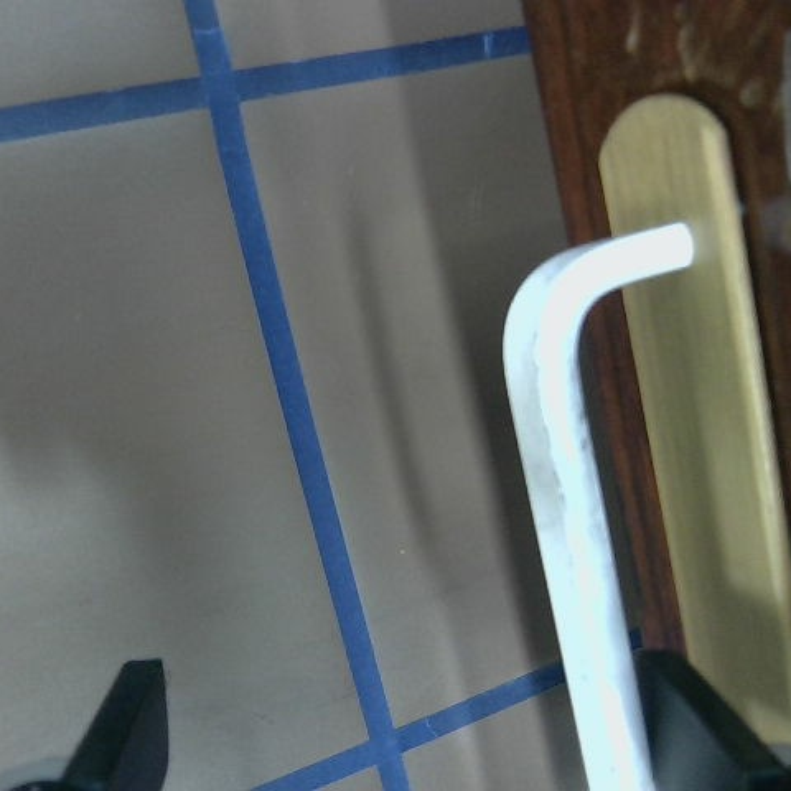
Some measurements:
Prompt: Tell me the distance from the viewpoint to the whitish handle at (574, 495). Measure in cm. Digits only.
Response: 13.8

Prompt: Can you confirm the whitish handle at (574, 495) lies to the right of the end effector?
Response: Yes

